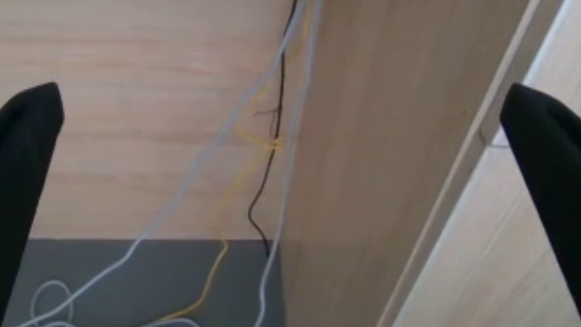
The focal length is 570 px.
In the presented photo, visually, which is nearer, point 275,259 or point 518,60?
point 518,60

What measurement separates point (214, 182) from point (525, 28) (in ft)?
2.85

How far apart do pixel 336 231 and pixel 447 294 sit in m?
0.26

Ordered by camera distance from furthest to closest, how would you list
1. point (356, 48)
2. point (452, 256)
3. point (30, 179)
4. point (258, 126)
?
point (258, 126) > point (356, 48) > point (452, 256) > point (30, 179)

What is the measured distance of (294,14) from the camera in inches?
33.80

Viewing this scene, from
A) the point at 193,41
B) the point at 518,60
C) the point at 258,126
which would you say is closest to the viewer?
the point at 518,60

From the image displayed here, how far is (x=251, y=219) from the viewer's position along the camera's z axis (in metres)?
1.23

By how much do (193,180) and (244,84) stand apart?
0.862 feet

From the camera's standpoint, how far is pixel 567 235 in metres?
0.11

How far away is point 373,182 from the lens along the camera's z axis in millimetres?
615

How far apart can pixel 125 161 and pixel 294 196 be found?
328 millimetres

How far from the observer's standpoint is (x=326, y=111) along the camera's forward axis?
0.82 meters

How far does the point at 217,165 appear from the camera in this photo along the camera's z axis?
3.649ft

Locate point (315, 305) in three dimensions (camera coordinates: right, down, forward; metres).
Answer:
(0.039, 0.215, 0.907)

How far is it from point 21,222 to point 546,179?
10.4cm

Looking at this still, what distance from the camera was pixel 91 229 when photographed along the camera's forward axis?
48.35 inches

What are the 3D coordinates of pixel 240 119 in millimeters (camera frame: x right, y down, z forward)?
(-86, -78, 1017)

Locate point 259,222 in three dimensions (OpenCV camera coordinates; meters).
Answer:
(-0.063, 0.124, 1.236)

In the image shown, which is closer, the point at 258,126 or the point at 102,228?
the point at 258,126

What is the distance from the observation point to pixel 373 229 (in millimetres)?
617

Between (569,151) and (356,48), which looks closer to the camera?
(569,151)

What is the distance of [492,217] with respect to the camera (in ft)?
1.44

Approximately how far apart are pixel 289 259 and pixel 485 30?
825mm
